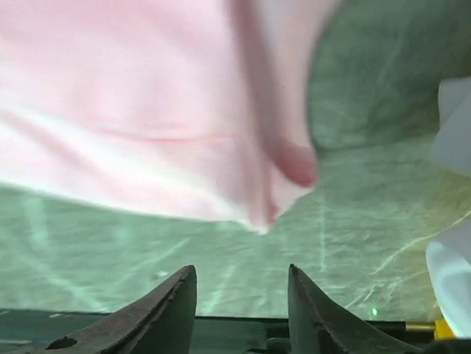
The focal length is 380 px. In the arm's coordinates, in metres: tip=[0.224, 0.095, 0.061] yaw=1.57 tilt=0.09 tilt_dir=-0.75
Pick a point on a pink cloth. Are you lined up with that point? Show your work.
Pink cloth: at (158, 107)
Going straight down, the gripper lands at: (249, 188)
Error right in the picture ~ -0.039 m
Error up in the picture ~ 0.036 m
Picture right, in the arm's axes = (cos(yaw), sin(yaw)) = (cos(1.57), sin(1.57)) = (0.001, 1.000)
Picture up, in the arm's axes = (-sin(yaw), cos(yaw)) = (-1.000, 0.001)
Move = error right * picture right + error up * picture up = -0.039 * (0.001, 1.000) + 0.036 * (-1.000, 0.001) = (-0.036, -0.039) m
Target = tip + move = (0.224, 0.095) + (-0.036, -0.039) = (0.188, 0.056) m
Distance to move = sqrt((-0.036)**2 + (-0.039)**2) = 0.053 m
Lined up (within 0.02 m)? 0.053 >= 0.02, so no
